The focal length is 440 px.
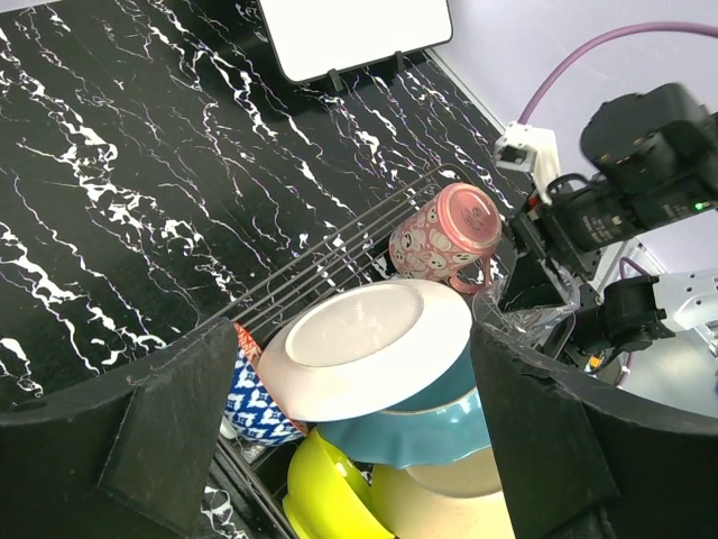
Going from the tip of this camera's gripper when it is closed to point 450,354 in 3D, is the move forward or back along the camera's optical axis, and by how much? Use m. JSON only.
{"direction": "forward", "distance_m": 0.186}

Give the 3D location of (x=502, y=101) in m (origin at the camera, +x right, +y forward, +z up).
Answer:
(0.278, 0.855, 0.338)

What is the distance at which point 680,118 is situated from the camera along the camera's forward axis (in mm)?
296

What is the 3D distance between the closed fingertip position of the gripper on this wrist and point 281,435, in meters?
0.23

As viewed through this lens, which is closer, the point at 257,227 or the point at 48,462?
the point at 48,462

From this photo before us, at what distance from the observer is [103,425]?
0.07 meters

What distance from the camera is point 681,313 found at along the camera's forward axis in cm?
51.4

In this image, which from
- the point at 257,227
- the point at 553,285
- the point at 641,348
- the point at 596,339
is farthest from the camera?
the point at 596,339

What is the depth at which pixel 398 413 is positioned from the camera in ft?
1.13

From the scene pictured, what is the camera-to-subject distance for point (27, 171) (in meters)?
0.44

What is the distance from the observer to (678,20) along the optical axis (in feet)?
2.06

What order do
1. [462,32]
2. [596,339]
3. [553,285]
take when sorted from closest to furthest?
1. [553,285]
2. [596,339]
3. [462,32]

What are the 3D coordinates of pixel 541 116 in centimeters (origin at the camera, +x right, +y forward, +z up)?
(34.2, 82.2, 29.8)

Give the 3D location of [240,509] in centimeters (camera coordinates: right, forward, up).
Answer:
(-11.3, 40.8, -22.1)

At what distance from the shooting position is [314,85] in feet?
2.13

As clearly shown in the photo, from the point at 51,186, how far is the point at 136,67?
0.19 metres

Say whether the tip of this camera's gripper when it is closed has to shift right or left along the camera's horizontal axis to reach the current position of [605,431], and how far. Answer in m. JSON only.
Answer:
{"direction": "right", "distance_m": 0.041}

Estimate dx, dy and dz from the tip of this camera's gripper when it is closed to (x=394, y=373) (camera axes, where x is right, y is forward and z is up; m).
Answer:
(0.027, 0.174, -0.054)

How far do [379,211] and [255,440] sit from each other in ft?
1.18

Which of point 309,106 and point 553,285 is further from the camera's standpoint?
point 309,106

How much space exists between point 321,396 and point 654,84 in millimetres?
725

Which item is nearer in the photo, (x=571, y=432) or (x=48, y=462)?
(x=48, y=462)

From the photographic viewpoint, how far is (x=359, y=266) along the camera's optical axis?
56.4cm

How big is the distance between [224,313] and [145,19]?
1.357 ft

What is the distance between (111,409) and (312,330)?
0.34m

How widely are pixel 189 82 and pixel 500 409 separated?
23.03 inches

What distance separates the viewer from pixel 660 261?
0.84 m
